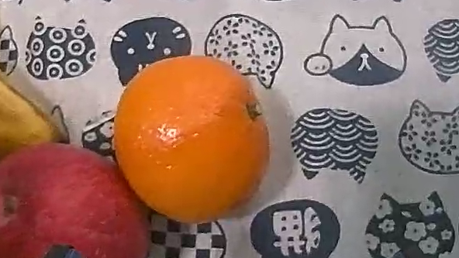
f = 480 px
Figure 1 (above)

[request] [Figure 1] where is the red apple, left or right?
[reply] Left.
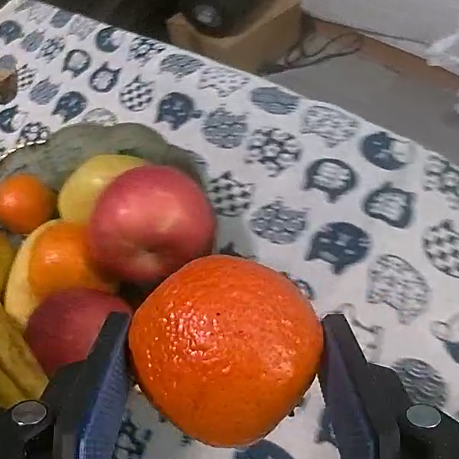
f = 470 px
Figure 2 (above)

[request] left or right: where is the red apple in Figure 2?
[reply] Left.
